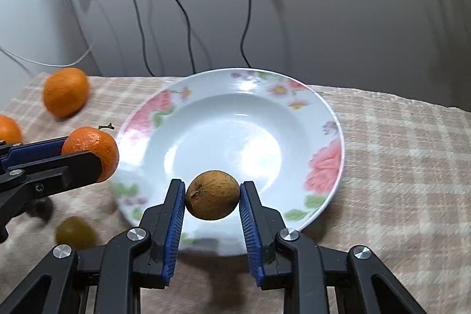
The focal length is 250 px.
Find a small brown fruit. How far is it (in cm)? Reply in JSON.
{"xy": [212, 193], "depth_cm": 10.8}
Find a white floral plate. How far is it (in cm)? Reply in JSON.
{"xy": [259, 126], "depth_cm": 21.2}
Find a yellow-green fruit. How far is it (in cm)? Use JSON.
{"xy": [75, 233], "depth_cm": 14.5}
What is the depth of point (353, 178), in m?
0.165
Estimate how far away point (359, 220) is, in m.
0.140
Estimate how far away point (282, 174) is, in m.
0.172
